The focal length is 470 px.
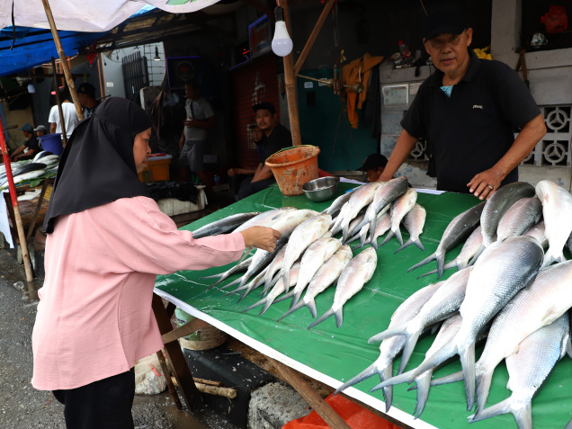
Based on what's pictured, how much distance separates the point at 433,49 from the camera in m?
3.12

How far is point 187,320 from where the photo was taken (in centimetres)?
370

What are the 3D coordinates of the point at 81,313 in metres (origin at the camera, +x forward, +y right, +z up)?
(2.10, -0.92, -0.44)

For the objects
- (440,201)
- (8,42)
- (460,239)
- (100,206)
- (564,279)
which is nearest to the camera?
(564,279)

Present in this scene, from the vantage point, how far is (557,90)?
5.31m

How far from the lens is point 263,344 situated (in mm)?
2105

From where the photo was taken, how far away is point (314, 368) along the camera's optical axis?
1.84 meters

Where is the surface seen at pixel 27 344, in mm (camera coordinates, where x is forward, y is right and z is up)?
(4894, -2696, -1352)

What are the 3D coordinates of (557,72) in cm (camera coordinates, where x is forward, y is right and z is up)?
(526, 306, 160)

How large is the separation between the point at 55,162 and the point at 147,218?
7616 mm

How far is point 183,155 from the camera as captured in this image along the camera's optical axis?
32.5 ft

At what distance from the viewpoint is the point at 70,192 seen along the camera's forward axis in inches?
80.5

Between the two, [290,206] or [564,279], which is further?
[290,206]

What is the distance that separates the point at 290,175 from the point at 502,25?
11.9 feet

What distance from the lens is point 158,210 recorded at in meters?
2.18

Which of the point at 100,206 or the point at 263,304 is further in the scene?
the point at 263,304

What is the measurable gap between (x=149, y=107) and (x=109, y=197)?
10.5 metres

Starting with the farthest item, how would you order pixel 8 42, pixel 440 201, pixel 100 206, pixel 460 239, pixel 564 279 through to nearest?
1. pixel 8 42
2. pixel 440 201
3. pixel 460 239
4. pixel 100 206
5. pixel 564 279

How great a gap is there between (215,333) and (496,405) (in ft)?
8.79

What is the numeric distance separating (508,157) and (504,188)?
0.28 metres

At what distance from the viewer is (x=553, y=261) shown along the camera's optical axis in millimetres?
1973

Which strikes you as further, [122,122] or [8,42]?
[8,42]

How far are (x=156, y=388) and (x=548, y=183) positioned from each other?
3.31 m
